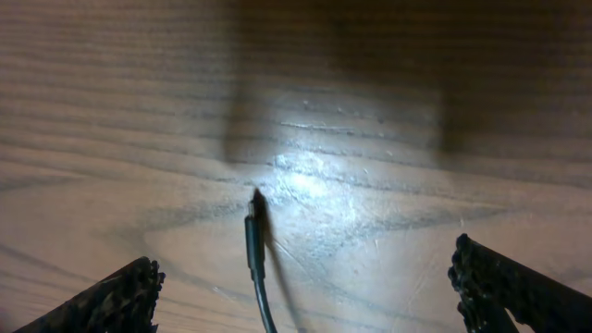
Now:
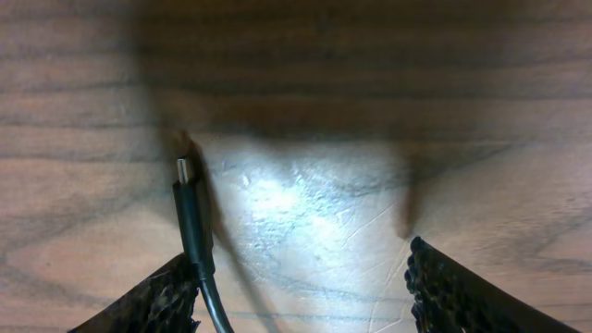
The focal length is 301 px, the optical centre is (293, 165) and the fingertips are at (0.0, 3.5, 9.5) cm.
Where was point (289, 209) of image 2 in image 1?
[342, 232]
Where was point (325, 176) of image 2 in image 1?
[369, 212]
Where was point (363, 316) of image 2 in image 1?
[385, 328]
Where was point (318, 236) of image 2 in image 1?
[359, 255]
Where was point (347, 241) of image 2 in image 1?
[380, 262]
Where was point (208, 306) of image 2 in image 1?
[258, 301]
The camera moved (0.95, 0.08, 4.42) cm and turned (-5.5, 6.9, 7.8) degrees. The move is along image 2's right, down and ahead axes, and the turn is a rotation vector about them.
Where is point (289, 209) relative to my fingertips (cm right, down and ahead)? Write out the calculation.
In image 1: (342, 232)
Lens distortion: small
Without the rotation = (342, 232) rotated by (5.5, -6.9, -7.8) degrees = (311, 197)
Disparity in x = 311 - 289 = 22 px
Pixels from centre = 311 - 293 = 18 px
Depth = (focal length × move right - pixels from centre × move ahead) / disparity = (301 × 0.95 - 18 × 4.42) / 22 = (285.95 - 79.56) / 22 = 206.39 / 22 = 9.4 cm
Right of the camera = (x - centre x) × depth / focal length = (289 - 293) × 9.4 / 301 = -0.1 cm
Down from the camera = (y - centre y) × depth / focal length = (209 - 165) × 9.4 / 301 = 1.4 cm
Offset = (right, down, depth) - fingertips = (-0.1, 1.4, 9.4) - (0.0, 3.5, 9.5) = (-0.1, -2.1, -0.1) cm
Between the fingers? no
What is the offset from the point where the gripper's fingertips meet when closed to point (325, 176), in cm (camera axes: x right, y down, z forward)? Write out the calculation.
In image 1: (369, 212)
Lens distortion: small, but the point shifts too little to triangulate reliably
Depth ≈ 8.9 cm
Right of the camera = (x - centre x) × depth / focal length = (325 - 293) × 8.9 / 301 = 0.9 cm
Down from the camera = (y - centre y) × depth / focal length = (176 - 165) × 8.9 / 301 = 0.3 cm
Offset = (right, down, depth) - fingertips = (0.9, 0.3, 8.9) - (0.0, 3.5, 9.5) = (0.9, -3.2, -0.6) cm
Between the fingers? no
